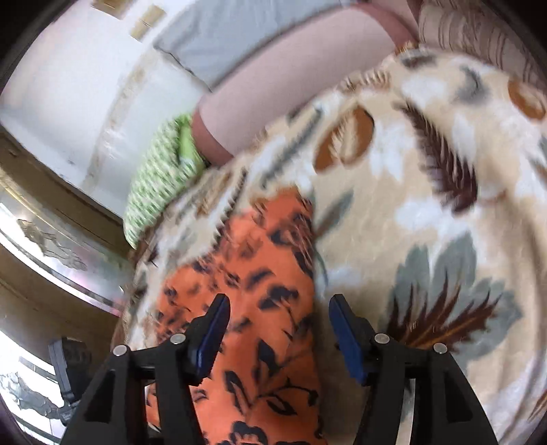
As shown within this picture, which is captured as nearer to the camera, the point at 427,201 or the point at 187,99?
the point at 427,201

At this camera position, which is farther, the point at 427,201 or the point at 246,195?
the point at 246,195

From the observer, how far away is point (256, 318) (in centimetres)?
14.7

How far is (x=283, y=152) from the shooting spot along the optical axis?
1.289 ft

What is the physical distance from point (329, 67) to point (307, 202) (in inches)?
18.05

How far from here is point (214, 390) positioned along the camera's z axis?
130 millimetres

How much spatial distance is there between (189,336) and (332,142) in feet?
1.090

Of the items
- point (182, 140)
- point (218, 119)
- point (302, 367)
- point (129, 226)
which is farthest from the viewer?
point (129, 226)

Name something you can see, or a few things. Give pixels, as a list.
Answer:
- patterned glass panel (51,246)

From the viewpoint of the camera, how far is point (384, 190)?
0.674 ft

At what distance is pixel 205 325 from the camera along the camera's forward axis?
8.9 centimetres

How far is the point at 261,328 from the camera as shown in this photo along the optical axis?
0.140m

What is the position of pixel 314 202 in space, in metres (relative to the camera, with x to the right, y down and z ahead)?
(0.049, -0.051, 0.271)

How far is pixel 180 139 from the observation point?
630 millimetres

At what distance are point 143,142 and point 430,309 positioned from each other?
3.949ft

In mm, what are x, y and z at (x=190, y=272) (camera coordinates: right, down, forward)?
(-126, 46, 285)

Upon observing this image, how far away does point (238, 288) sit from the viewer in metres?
0.190

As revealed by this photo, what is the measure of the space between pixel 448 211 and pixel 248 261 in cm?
20.0
